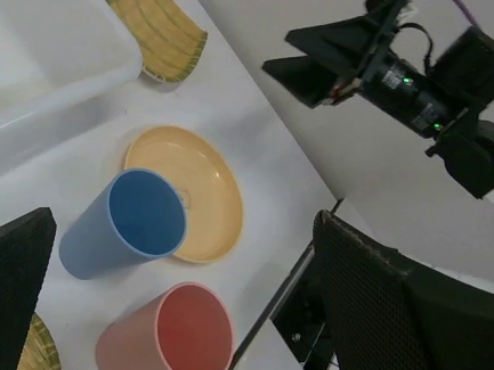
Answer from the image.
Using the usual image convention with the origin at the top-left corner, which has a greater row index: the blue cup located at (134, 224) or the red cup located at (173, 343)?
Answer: the red cup
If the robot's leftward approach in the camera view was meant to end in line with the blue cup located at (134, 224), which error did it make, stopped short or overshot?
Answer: stopped short
